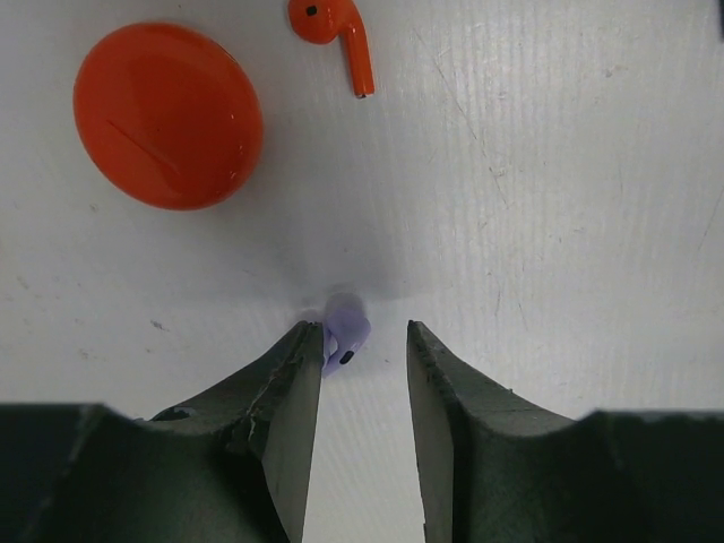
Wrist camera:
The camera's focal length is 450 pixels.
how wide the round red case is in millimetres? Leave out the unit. 48
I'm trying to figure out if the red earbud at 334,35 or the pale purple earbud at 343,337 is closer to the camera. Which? red earbud
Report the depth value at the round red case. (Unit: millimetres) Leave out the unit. 114
